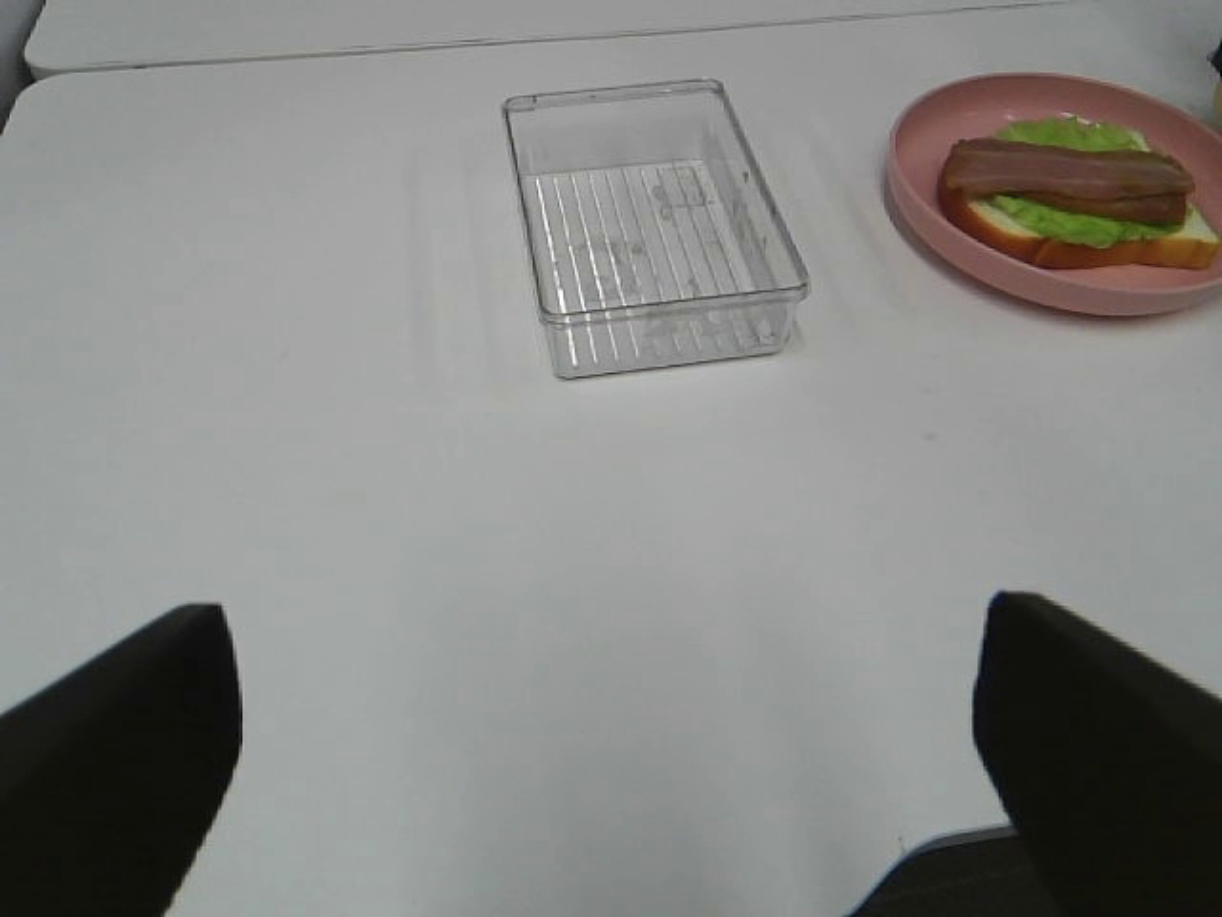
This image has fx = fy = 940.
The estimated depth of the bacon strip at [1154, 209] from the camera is 0.515 meters.
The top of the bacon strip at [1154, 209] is 0.038 meters above the table.
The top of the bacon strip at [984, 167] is 0.049 meters above the table.
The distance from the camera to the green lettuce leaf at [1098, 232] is 0.516 meters.
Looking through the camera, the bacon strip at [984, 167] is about 0.541 meters away.
